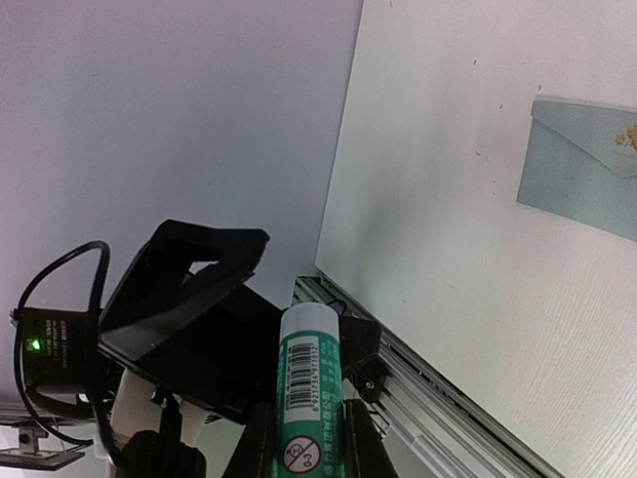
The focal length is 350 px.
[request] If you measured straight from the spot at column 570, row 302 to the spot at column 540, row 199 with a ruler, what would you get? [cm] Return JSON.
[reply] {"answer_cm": 11}
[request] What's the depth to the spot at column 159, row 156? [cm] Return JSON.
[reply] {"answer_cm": 52}
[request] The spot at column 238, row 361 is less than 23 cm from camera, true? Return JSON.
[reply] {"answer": true}
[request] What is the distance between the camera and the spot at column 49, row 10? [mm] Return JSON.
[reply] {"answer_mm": 350}
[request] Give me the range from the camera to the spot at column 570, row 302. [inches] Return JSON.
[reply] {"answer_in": 11}
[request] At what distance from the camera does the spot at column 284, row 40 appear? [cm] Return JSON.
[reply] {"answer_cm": 54}
